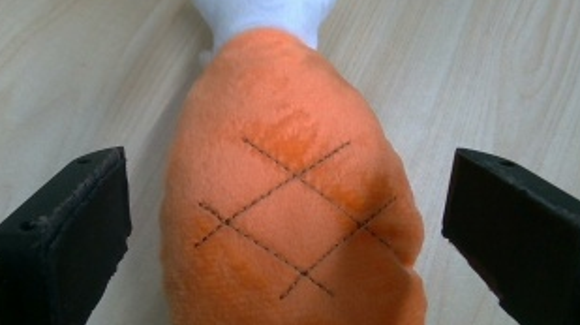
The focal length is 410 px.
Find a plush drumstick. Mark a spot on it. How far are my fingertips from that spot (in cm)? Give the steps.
Where the fingertips would meet: pixel (286, 172), depth: about 11.4 cm
Plush drumstick: pixel (291, 224), depth: about 10.8 cm
Ahead = object depth - fingertip depth = 10.8 - 11.4 = -0.6 cm
Right of the fingertips: about 0.1 cm
Down from the fingertips: about 1.3 cm
Straight-line distance = sqrt(ahead^2 + right^2 + down^2) = sqrt((-0.6)^2 + 0.1^2 + 1.3^2) = 1.4 cm
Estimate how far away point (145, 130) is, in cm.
15.8
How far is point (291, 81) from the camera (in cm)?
11.9
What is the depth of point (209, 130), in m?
0.116
